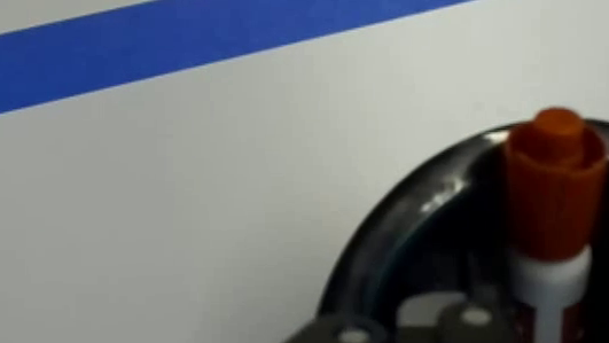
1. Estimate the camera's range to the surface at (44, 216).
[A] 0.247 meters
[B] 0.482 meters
A
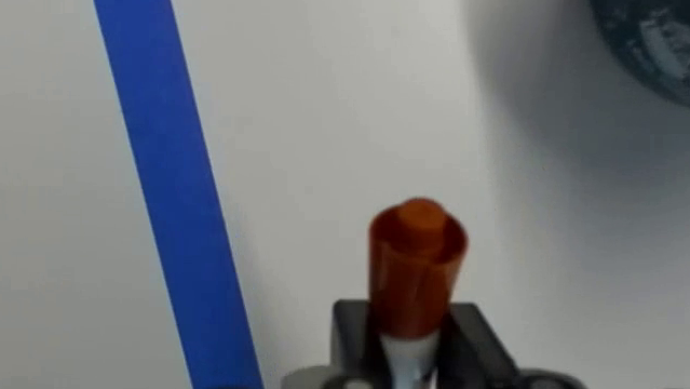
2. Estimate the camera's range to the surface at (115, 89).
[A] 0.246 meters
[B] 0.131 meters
A
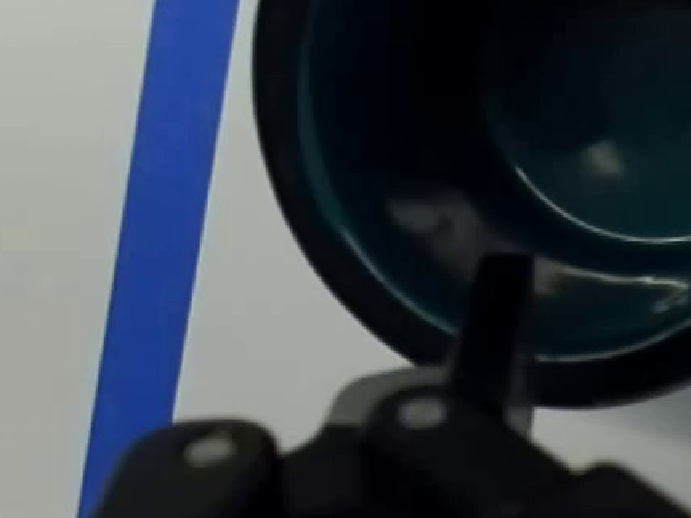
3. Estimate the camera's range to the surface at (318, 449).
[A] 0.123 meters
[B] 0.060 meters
A
